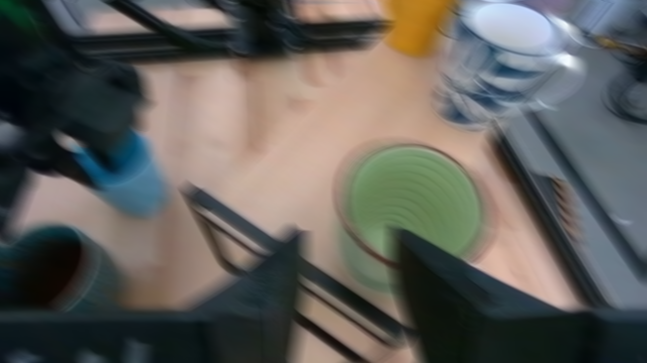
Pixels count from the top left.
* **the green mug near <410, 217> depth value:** 25 centimetres
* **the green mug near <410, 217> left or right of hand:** right
